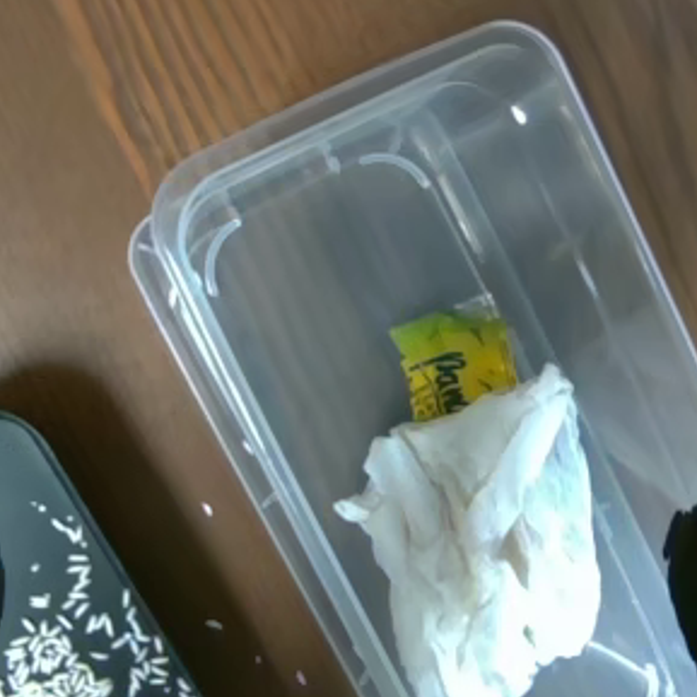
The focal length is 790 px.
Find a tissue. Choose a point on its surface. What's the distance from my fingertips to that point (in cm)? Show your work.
Where the fingertips would meet: at (318, 549), depth ≈ 9.5 cm
Tissue: at (471, 510), depth ≈ 29.7 cm
Forward = object depth − fingertip depth = 29.7 − 9.5 = 20.2 cm
Right of the fingertips ≈ 5.6 cm
Down from the fingertips ≈ 5.7 cm
Distance = √(forward² + right² + down²) = √(20.2² + 5.6² + 5.7²) = 21.7 cm
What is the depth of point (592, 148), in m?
0.36
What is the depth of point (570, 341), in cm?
35.5
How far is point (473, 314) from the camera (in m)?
0.32
